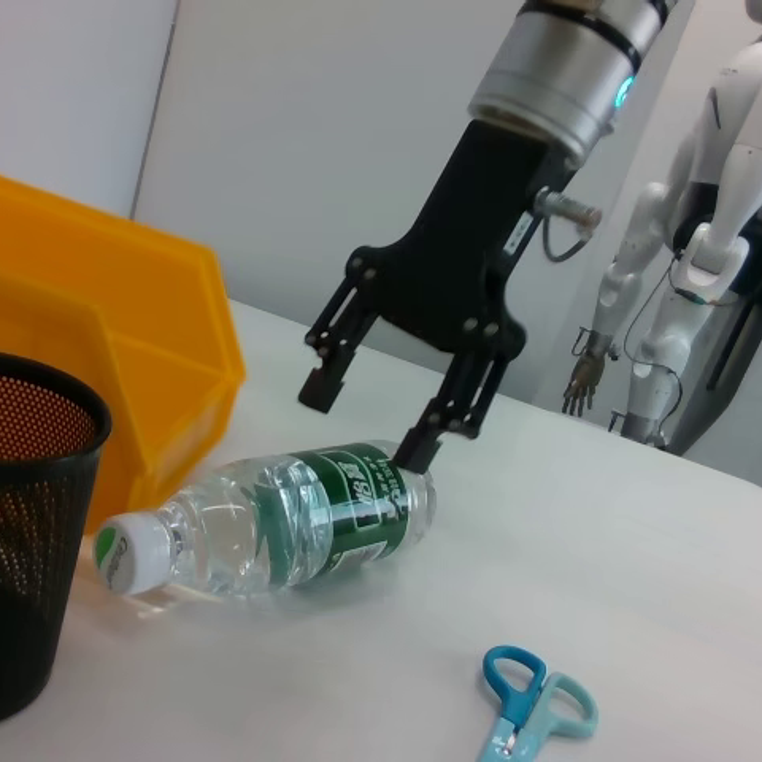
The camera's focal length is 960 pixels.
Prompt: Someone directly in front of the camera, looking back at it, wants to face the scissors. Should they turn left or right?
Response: Left.

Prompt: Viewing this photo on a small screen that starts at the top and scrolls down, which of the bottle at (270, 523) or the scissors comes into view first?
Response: The bottle.

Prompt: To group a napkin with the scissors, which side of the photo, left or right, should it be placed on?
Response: Right.

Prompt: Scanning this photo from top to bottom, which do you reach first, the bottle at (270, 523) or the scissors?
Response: The bottle.

